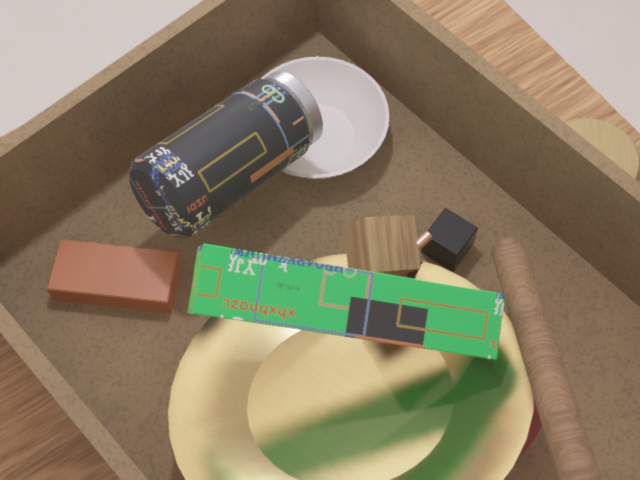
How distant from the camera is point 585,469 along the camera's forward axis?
56.5 cm

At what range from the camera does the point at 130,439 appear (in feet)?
2.361

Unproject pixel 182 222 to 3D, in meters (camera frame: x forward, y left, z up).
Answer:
(0.695, 0.100, 0.013)

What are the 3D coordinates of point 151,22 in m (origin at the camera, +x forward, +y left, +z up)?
(2.047, 0.362, 0.467)

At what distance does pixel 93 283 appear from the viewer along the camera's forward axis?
0.754 metres

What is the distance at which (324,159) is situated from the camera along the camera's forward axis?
0.824m

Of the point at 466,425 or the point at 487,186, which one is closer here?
the point at 466,425

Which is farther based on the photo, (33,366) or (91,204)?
(91,204)

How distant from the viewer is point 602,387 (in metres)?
0.733

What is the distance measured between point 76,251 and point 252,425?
0.217 meters

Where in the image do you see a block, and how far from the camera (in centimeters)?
(115,275), 75.7 centimeters

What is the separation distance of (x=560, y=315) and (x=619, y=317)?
0.047 m

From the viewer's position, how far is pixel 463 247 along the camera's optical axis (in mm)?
754

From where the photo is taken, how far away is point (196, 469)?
63.1 centimetres

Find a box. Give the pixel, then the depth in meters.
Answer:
(345,302), 0.612 meters

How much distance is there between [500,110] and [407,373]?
0.218m

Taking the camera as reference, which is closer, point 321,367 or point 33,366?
point 33,366

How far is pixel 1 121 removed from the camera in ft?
6.356

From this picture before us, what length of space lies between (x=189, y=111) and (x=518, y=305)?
344mm
